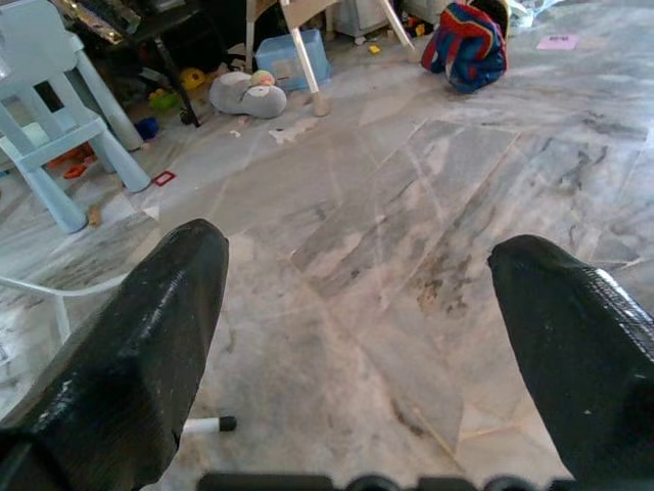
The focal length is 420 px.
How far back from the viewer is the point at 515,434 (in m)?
0.692

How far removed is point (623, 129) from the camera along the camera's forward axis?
1.150 meters

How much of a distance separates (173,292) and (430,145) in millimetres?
1299

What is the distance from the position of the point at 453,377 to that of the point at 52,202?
127.9 centimetres

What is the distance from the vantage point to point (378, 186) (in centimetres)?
119.9

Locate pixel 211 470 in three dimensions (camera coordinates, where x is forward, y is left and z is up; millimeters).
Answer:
(769, 214, -421)

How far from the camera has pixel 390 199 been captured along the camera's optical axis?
115.0 centimetres

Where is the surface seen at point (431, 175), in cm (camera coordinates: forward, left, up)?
(118.6, -29.9, 18.9)

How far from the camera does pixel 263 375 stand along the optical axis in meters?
0.873

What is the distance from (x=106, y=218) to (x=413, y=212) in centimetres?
101.3

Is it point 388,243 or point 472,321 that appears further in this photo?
point 388,243

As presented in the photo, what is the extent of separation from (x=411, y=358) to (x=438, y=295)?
15.9 cm

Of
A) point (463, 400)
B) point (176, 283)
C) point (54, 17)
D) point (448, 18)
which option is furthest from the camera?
point (448, 18)

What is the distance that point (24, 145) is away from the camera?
1230mm

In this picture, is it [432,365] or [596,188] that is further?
[596,188]

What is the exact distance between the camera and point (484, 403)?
73.6cm

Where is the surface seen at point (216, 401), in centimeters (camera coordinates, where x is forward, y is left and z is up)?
(85.7, 22.8, -32.8)

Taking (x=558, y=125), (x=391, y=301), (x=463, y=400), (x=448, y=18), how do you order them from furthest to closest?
(x=448, y=18), (x=558, y=125), (x=391, y=301), (x=463, y=400)

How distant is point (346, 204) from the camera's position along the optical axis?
3.868 feet

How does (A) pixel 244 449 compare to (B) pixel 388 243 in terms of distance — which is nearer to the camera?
(A) pixel 244 449

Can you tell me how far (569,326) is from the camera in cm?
7.0

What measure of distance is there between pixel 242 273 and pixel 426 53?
1.091 m
